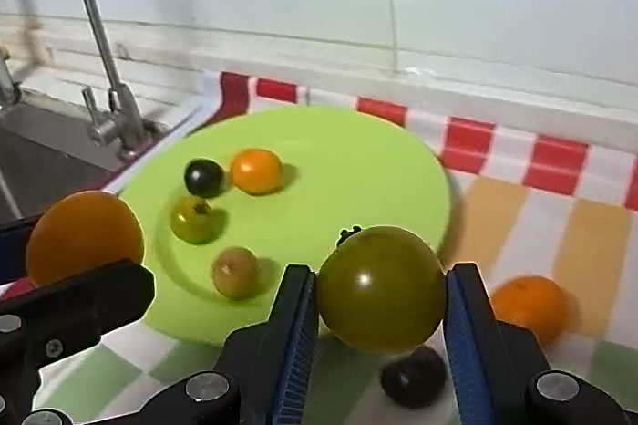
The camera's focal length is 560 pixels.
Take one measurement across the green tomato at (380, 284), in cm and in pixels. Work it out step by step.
Actual size ~ 2.8 cm
Edges: (380, 226), (380, 355)
Size in the image = 355 - 226 = 129 px
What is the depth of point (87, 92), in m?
0.409
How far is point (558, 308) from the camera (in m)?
0.244
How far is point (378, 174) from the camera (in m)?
0.368
